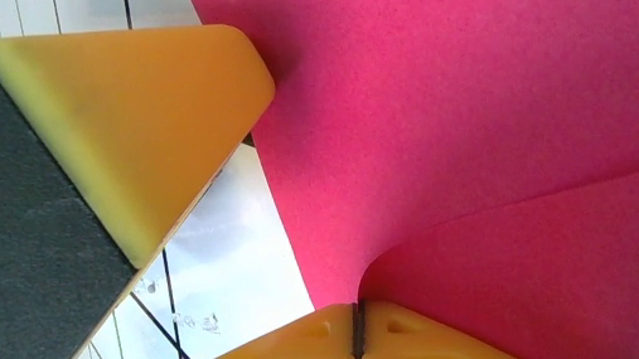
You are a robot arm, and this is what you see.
gap fingertips the pink sheet at <495, 23> - 6.1 centimetres
